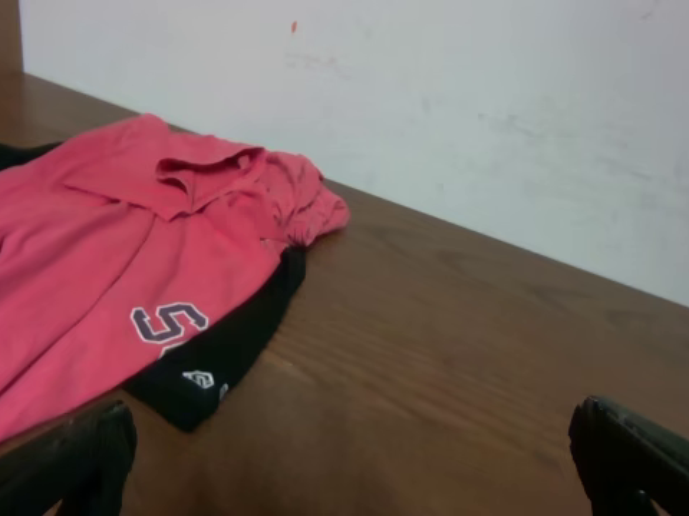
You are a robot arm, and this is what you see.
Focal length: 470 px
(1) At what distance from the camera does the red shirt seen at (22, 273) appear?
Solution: About 11.3 inches.
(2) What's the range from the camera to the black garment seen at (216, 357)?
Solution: About 12.2 inches.
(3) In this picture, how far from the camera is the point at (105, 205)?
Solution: About 15.3 inches.
